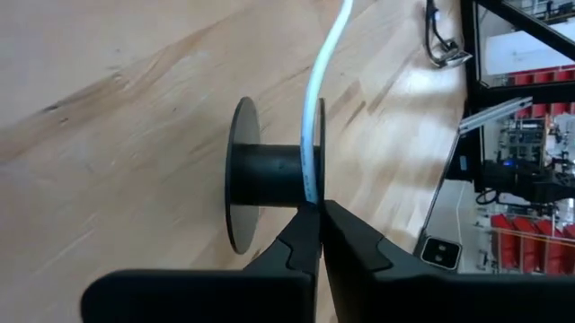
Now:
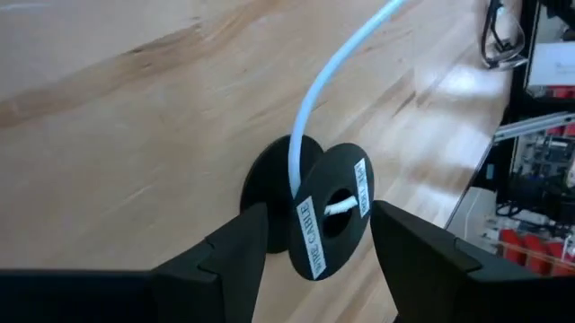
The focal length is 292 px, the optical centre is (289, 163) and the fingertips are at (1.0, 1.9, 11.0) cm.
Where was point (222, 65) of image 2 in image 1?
[148, 108]
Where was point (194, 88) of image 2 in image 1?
[120, 134]
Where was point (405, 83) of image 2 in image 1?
[352, 95]
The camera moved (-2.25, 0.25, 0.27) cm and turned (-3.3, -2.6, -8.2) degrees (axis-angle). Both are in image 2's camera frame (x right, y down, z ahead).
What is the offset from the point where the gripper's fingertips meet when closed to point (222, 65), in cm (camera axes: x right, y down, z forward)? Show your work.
In image 1: (148, 108)
Lens distortion: small
With the camera's turn undone = (148, 108) rotated by (3.3, 2.6, 8.2) degrees = (172, 73)
Parallax in x = 172 - 222 = -50 px
Pixels from centre = 172 - 289 = -117 px
Depth = (focal length * move right - pixels from centre * move ahead) / parallax = (292 * (-2.25) - (-117) * 0.27) / (-50) = (-657 - (-31.59)) / (-50) = -625.41 / (-50) = 12.5 cm
Right of the camera = (x - centre x) * depth / focal length = (222 - 289) * 12.5 / 292 = -2.9 cm
Down from the camera = (y - centre y) * depth / focal length = (65 - 163) * 12.5 / 292 = -4.2 cm
From the fingertips = (right, down, depth) - fingertips = (-2.9, -4.2, 12.5) - (1.0, 1.9, 11.0) = (-3.9, -6.1, 1.5) cm
Is that point where the fingertips would close? no
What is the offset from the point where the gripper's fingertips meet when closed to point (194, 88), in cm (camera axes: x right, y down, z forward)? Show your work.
In image 1: (120, 134)
Lens distortion: small
With the camera's turn undone = (120, 134) rotated by (3.3, 2.6, 8.2) degrees = (143, 95)
Parallax in x = 143 - 194 = -51 px
Pixels from centre = 143 - 289 = -146 px
Depth = (focal length * move right - pixels from centre * move ahead) / parallax = (292 * (-2.25) - (-146) * 0.27) / (-51) = (-657 - (-39.42)) / (-51) = -617.58 / (-51) = 12.1 cm
Right of the camera = (x - centre x) * depth / focal length = (194 - 289) * 12.1 / 292 = -3.9 cm
Down from the camera = (y - centre y) * depth / focal length = (88 - 163) * 12.1 / 292 = -3.1 cm
From the fingertips = (right, down, depth) - fingertips = (-3.9, -3.1, 12.1) - (1.0, 1.9, 11.0) = (-4.9, -5.0, 1.1) cm
Is that point where the fingertips would close? no
